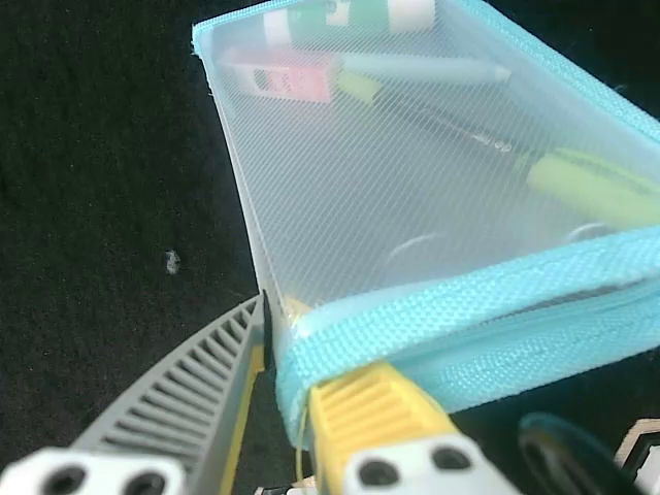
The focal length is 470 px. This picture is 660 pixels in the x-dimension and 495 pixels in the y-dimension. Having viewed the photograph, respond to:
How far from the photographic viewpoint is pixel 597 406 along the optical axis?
0.274 meters

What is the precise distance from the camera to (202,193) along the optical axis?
0.876 ft

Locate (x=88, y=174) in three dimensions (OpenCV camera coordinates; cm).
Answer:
(-13.0, -3.8, 26.7)

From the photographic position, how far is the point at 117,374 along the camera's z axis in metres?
0.277

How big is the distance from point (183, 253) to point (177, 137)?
0.065 m

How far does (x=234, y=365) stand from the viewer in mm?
100

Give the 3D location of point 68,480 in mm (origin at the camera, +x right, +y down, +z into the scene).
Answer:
(-37, 35, 69)

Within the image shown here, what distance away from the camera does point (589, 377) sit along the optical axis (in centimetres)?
27.3

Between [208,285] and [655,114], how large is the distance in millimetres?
269

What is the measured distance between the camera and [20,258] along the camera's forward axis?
0.272 meters

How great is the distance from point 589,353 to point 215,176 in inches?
8.00

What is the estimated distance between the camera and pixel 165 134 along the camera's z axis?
0.264m

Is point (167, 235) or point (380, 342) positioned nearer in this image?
point (380, 342)

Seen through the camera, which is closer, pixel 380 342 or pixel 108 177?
pixel 380 342

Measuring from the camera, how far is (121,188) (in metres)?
0.267

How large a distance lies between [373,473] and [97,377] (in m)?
0.250

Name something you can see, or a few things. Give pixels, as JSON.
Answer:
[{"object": "pink eraser", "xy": [284, 77]}, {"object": "pale-blue pen", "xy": [423, 70]}, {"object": "green marker", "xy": [593, 186]}]
